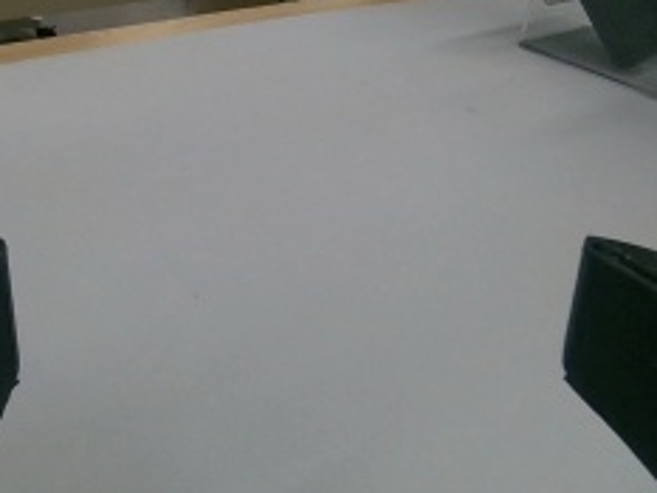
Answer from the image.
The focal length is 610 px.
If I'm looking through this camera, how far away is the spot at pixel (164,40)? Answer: Maybe 0.440 meters.
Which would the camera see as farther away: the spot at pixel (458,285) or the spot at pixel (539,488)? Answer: the spot at pixel (458,285)
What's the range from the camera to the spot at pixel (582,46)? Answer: The spot at pixel (582,46) sits about 0.457 meters away.
